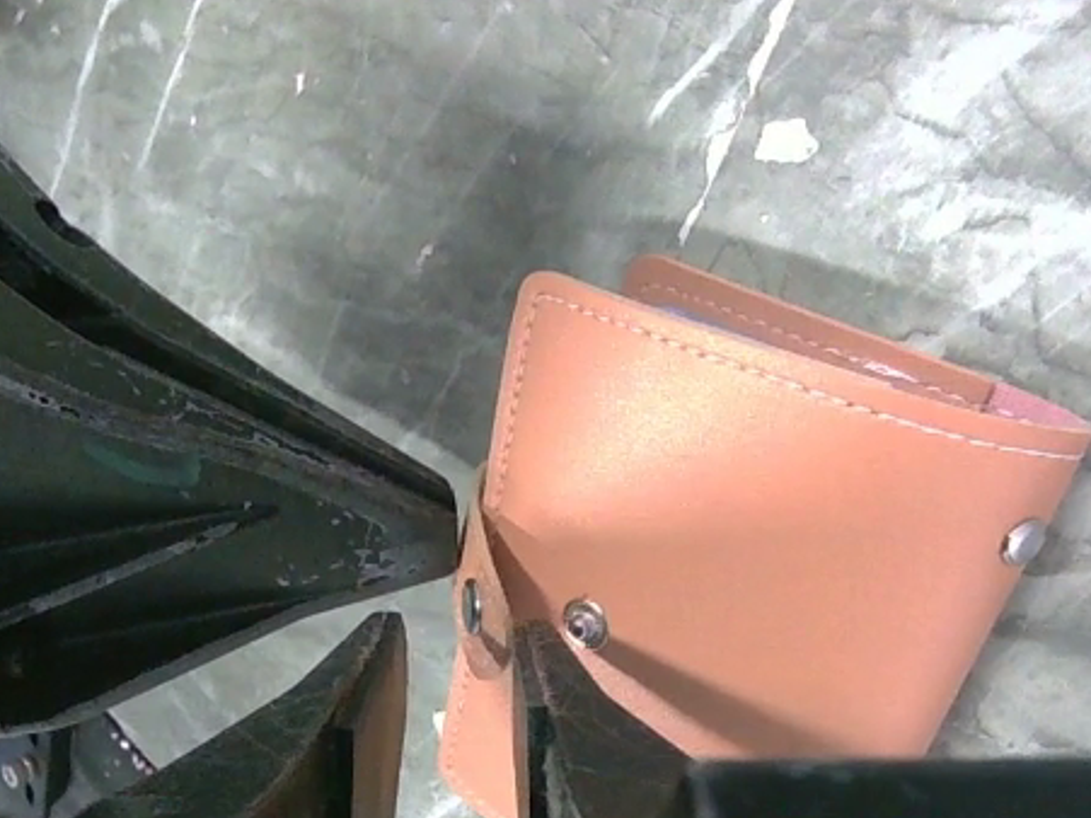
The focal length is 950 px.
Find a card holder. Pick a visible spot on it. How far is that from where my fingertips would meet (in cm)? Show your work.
Where the fingertips would meet: at (474, 626), depth ~ 14.9 cm
Card holder: at (775, 514), depth ~ 13.1 cm
Ahead = object depth - fingertip depth = 13.1 - 14.9 = -1.8 cm
Right of the fingertips ~ 4.2 cm
Down from the fingertips ~ -1.7 cm
Total distance = sqrt(ahead**2 + right**2 + down**2) = sqrt((-1.8)**2 + 4.2**2 + (-1.7)**2) = 4.9 cm
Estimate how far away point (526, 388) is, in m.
0.151
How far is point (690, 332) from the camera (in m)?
0.131
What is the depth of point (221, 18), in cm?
20.4
